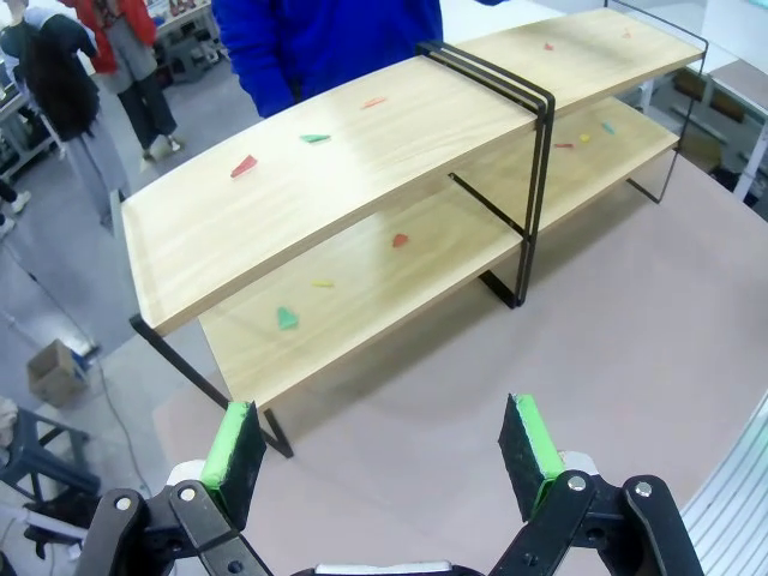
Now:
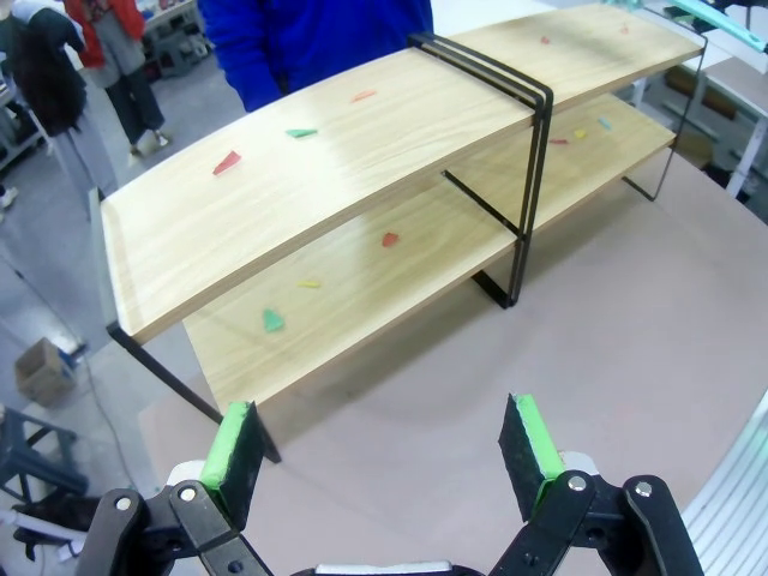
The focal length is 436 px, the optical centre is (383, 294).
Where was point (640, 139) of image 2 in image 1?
[644, 143]
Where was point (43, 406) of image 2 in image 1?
[56, 407]
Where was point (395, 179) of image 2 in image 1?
[404, 181]
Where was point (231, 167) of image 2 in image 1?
[247, 170]
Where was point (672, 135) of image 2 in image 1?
[675, 137]
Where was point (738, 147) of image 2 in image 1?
[746, 149]
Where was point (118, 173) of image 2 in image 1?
[130, 177]
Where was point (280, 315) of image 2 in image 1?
[293, 312]
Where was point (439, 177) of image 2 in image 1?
[448, 180]
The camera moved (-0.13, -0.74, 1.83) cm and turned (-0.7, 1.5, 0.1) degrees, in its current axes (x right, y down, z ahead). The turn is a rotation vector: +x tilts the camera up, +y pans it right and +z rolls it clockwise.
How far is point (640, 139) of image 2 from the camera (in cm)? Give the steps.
Same point in image 1: (644, 143)
Lens distortion: too large to triangulate
Depth by eye ≈ 59.7 cm
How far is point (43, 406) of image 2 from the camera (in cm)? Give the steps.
Same point in image 1: (56, 407)
Lens distortion: too large to triangulate
Depth by eye ≈ 155.3 cm
